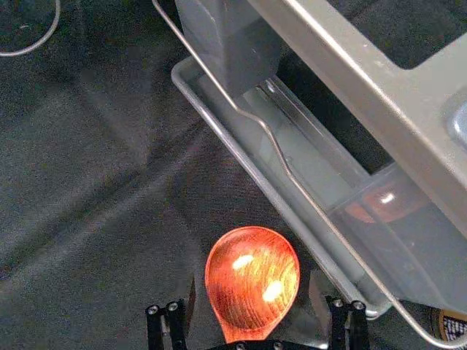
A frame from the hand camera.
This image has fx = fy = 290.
Find the true width of the spoon seen at <252, 280>. Best guess: 6.2 cm.
